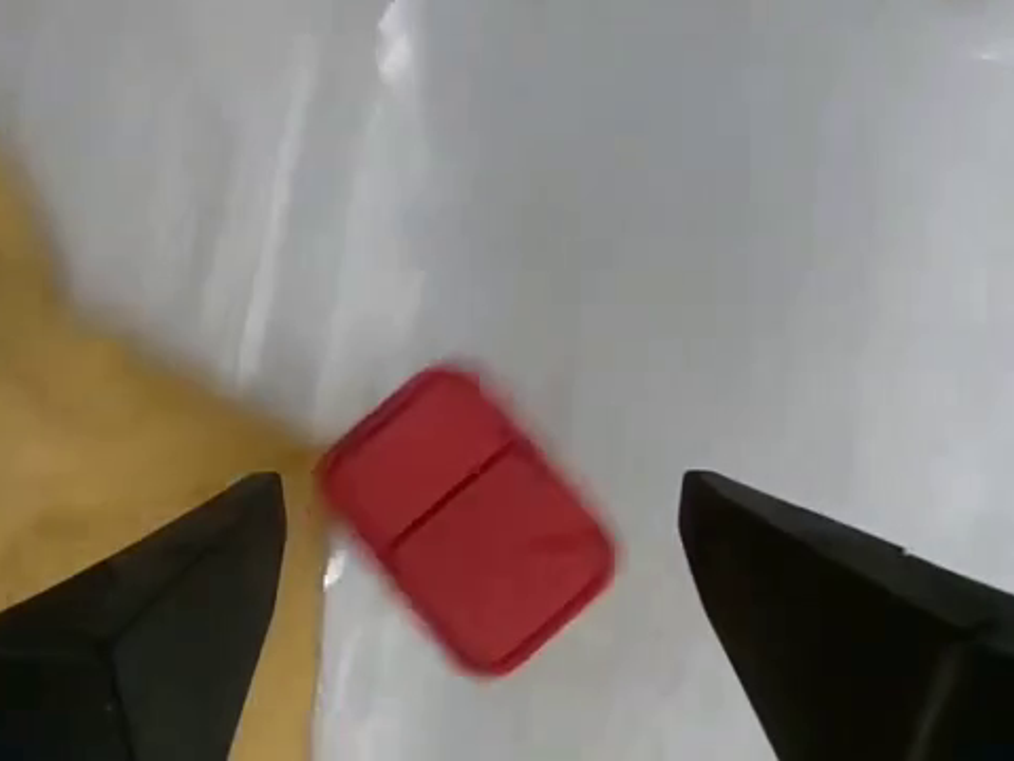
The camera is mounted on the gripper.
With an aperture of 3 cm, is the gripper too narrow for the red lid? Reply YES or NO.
YES
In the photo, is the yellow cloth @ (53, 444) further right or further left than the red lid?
left
